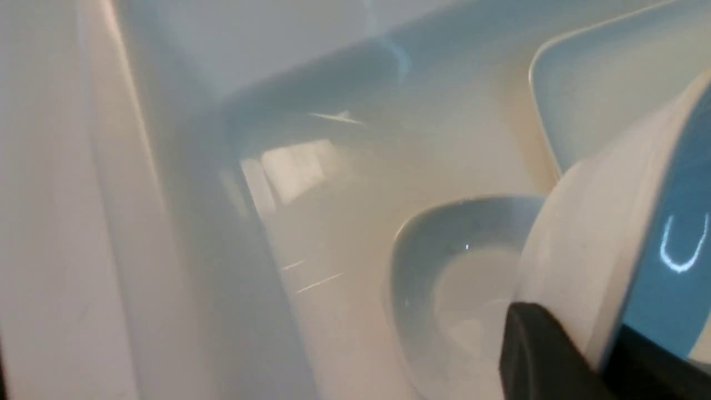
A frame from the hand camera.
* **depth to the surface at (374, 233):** 37.0 cm
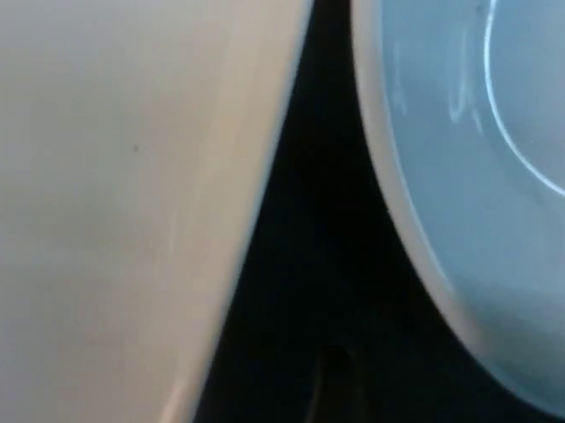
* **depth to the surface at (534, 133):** 16.4 cm
